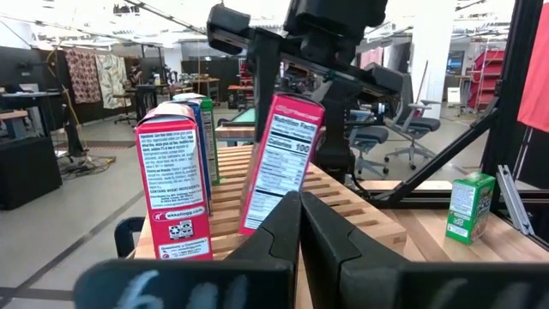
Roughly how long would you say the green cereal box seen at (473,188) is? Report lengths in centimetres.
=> 14 cm
